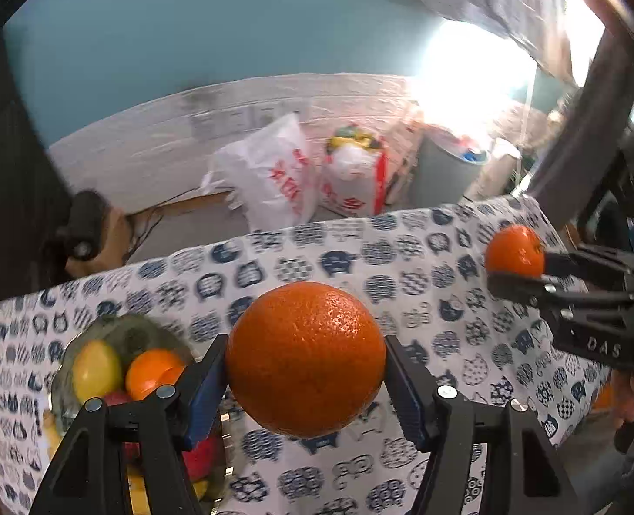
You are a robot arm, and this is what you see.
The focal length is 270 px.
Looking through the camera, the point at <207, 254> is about 30.6 cm away.
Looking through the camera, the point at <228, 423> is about 20.7 cm away.
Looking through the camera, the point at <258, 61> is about 54.8 cm away.
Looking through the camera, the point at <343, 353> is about 8.9 cm away.
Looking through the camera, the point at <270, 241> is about 31.6 cm away.
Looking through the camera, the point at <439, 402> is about 6.9 cm away.
